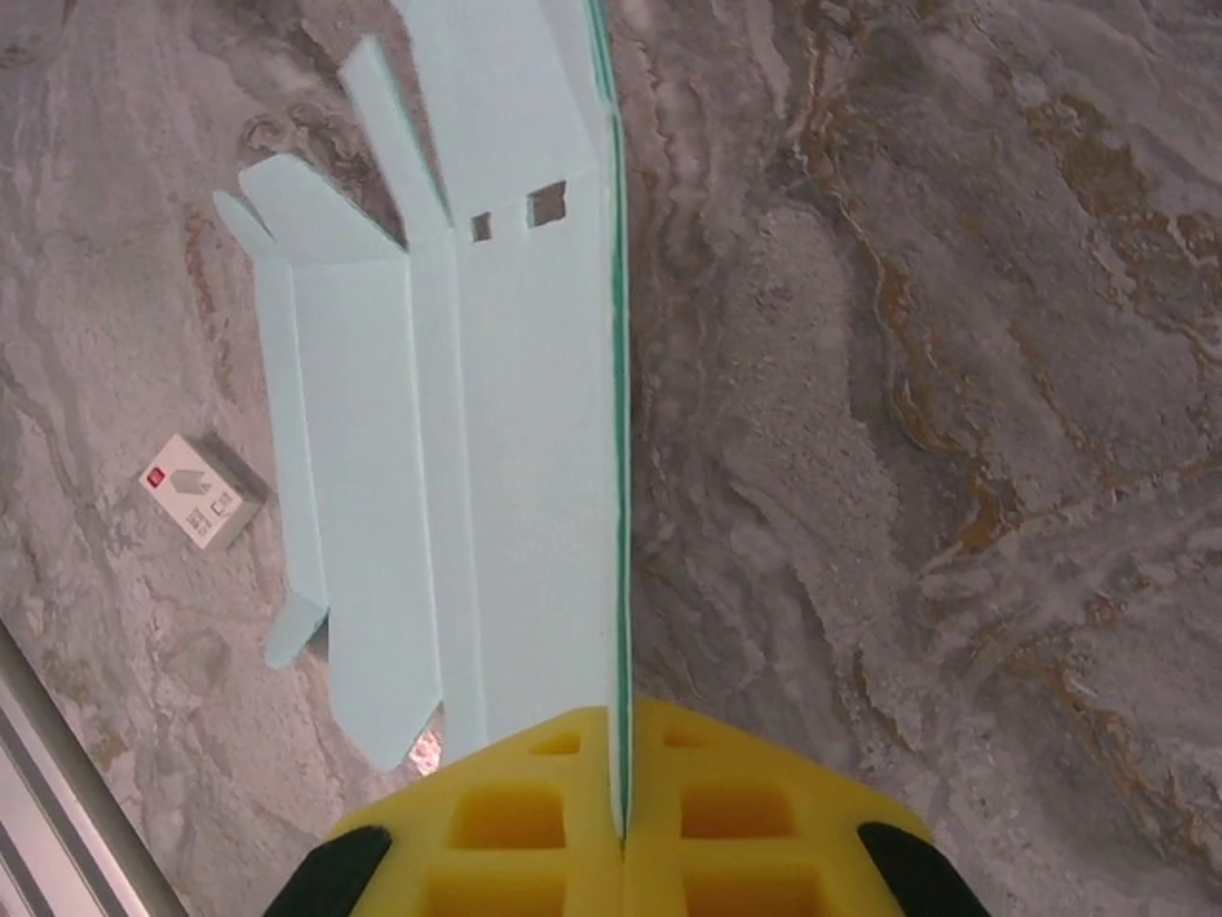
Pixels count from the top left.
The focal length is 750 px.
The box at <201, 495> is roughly 0.033 m across.
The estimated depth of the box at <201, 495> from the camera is 0.349 m.
